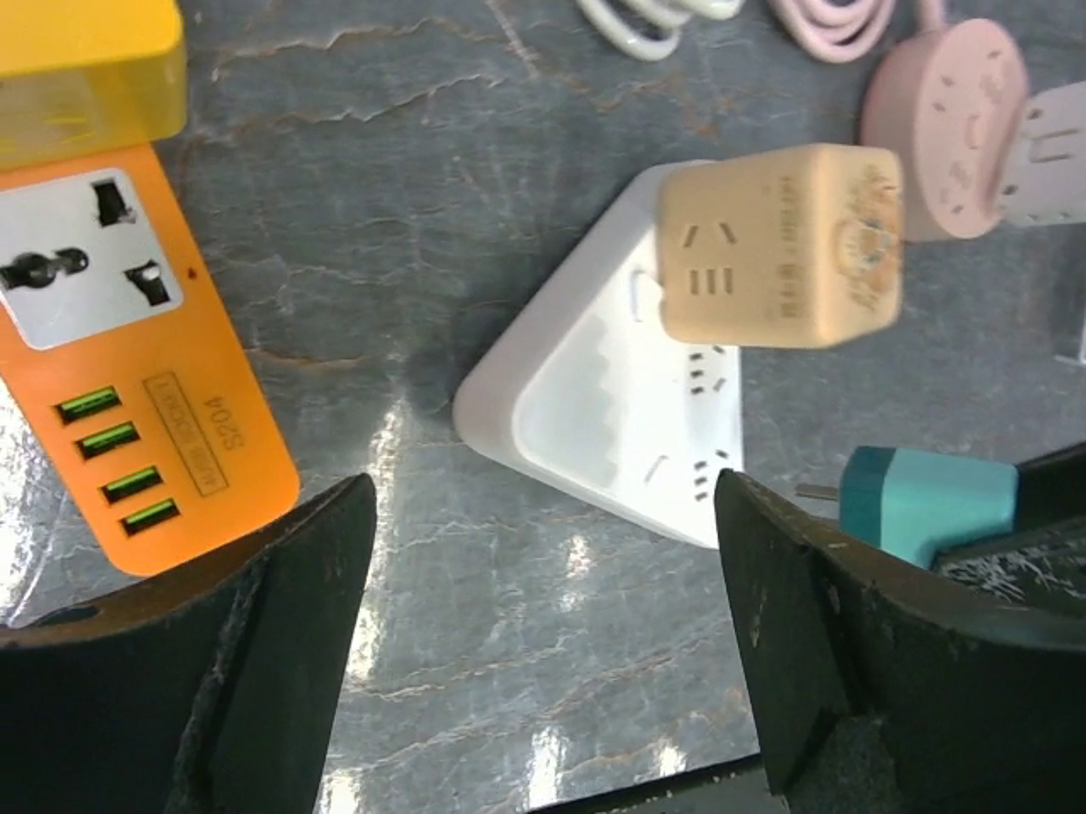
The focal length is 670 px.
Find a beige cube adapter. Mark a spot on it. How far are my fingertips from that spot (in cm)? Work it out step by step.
Where the fingertips would meet: at (545, 492), depth ≈ 14.9 cm
Beige cube adapter: at (778, 245), depth ≈ 18.8 cm
Forward = object depth − fingertip depth = 18.8 − 14.9 = 3.9 cm
Right of the fingertips ≈ 6.6 cm
Down from the fingertips ≈ -6.5 cm
Straight-line distance = √(forward² + right² + down²) = √(3.9² + 6.6² + (-6.5)²) = 10.1 cm
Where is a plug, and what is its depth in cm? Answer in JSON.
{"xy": [913, 504], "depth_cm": 18.8}
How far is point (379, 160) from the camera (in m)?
0.209
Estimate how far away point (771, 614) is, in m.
0.112
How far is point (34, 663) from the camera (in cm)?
5.1
